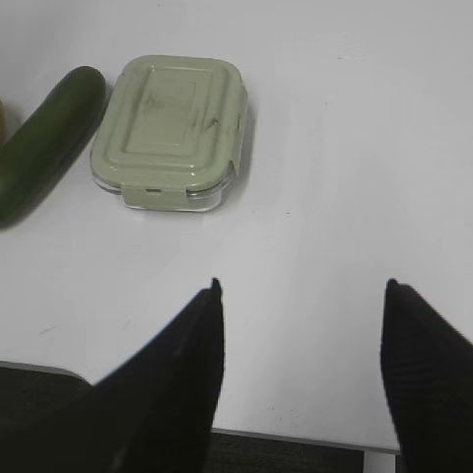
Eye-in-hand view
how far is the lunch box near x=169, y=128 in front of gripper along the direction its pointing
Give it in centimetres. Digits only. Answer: 26.1
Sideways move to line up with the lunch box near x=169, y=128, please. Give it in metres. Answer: left: 0.096
